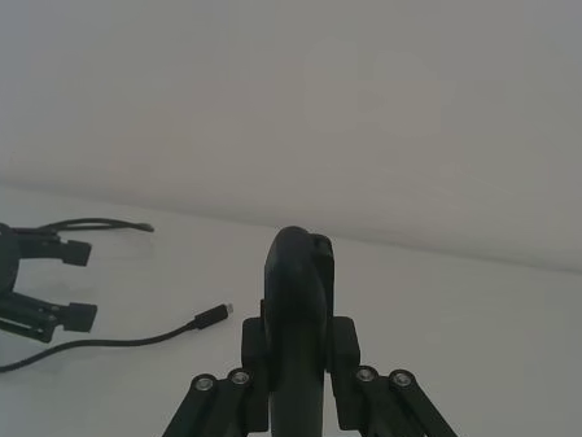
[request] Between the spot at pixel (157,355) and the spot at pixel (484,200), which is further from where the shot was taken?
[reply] It's the spot at pixel (484,200).
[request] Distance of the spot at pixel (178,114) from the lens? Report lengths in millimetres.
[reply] About 681mm.
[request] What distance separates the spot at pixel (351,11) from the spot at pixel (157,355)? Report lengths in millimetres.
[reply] Looks like 413mm.
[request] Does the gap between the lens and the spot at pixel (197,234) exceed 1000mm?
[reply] no
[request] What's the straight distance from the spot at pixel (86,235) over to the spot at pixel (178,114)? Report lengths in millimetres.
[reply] The distance is about 199mm.
